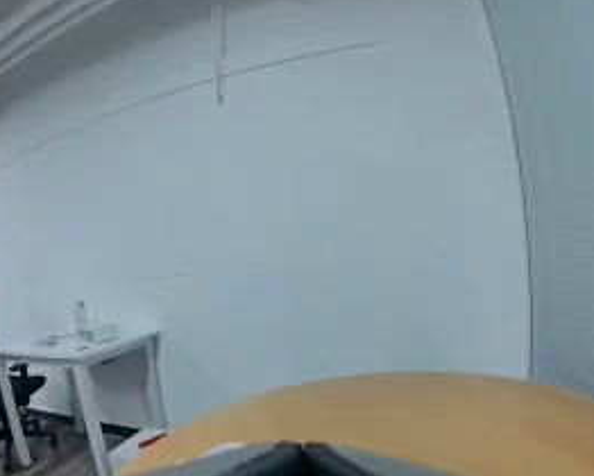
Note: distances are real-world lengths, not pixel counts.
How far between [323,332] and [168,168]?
1.314m

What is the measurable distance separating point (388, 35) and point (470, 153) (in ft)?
2.559

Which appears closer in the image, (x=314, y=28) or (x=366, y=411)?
(x=366, y=411)

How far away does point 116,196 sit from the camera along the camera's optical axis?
2091mm

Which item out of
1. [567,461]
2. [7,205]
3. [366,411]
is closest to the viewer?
[567,461]

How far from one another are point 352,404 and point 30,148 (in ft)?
9.993

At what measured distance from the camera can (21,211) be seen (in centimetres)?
236.4

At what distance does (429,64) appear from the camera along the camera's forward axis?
1.632m

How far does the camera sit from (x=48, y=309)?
7.330 ft

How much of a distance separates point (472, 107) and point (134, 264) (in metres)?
2.107

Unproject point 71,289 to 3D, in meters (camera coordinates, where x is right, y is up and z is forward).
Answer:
(-1.610, -0.336, 2.171)

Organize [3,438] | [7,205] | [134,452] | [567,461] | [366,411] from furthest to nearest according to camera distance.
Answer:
[7,205]
[3,438]
[134,452]
[366,411]
[567,461]

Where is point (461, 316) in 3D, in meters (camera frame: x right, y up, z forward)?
(0.793, -0.367, 1.519)

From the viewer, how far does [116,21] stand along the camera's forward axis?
7.300ft

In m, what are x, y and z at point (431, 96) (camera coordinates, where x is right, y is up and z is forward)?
(0.677, 0.729, 1.625)

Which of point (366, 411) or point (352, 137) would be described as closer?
point (366, 411)

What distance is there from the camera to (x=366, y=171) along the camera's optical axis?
66.76 inches

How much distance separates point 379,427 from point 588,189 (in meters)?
0.842

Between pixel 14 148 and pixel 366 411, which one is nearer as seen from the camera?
pixel 366 411

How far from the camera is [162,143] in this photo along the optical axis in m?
2.021

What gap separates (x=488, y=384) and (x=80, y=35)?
3390 mm

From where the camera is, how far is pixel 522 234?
1.229m

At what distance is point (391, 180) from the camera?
1.660 m
